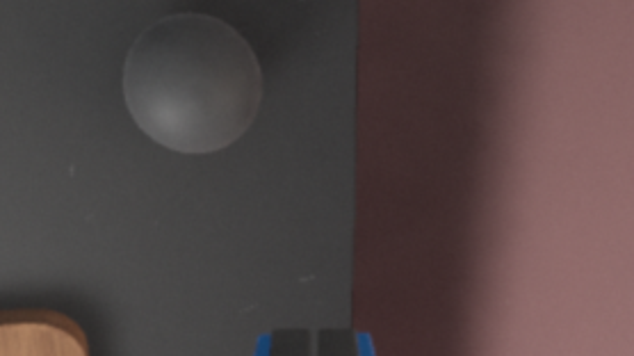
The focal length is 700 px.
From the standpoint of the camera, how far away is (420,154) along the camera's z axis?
78.4 centimetres

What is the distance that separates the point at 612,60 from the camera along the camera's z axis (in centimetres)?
44.7

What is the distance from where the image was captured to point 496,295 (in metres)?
0.625

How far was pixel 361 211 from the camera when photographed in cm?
103.7

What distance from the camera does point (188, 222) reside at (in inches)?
16.28

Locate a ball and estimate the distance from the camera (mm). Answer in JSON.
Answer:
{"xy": [192, 83], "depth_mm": 321}

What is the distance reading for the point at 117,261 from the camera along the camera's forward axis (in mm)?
411

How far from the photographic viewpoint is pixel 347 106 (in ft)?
1.352
